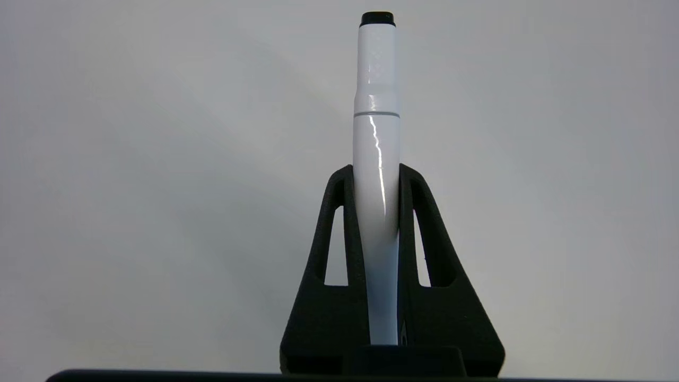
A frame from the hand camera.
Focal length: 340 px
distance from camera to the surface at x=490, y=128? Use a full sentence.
The surface at x=490, y=128 has a depth from the camera of 0.242 m.
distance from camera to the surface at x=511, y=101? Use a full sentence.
The surface at x=511, y=101 has a depth from the camera of 0.249 m.
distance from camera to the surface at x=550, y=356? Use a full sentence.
The surface at x=550, y=356 has a depth from the camera of 0.200 m.
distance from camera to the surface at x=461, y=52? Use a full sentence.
The surface at x=461, y=52 has a depth from the camera of 0.263 m.
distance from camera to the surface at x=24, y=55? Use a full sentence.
The surface at x=24, y=55 has a depth from the camera of 0.254 m.
